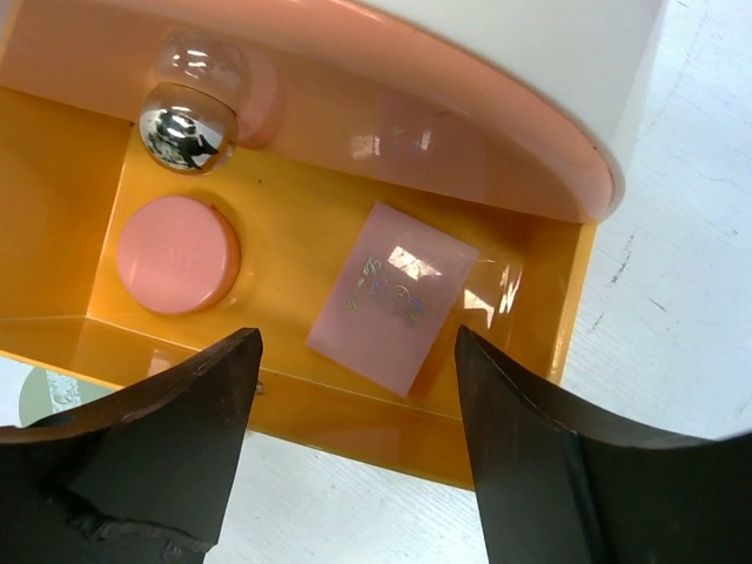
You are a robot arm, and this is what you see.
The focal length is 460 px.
Which way is the pink disc located at (176, 254) from the gripper, left or right? -> Left.
Horizontal alignment with the silver knob located at (186, 132) requires moving which way, left or right? -> Left.
How far to the left or right of where the gripper is pointing is the pink flat palette located at (394, 293)? -> 0.014 m to the right.
How far are the gripper fingertips from the drawer located at (353, 411)? -> 0.053 m.
